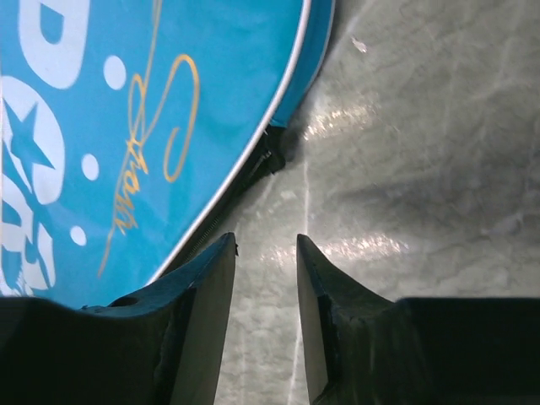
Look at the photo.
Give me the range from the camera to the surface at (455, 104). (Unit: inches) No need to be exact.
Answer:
5 inches.
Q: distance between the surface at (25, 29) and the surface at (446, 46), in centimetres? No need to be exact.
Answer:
26 centimetres.
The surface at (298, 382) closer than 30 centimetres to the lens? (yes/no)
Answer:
Yes.
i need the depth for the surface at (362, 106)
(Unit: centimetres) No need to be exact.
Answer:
16 centimetres.
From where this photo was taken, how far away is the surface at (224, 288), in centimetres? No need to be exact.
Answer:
12 centimetres.
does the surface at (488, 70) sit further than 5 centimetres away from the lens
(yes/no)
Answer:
Yes.
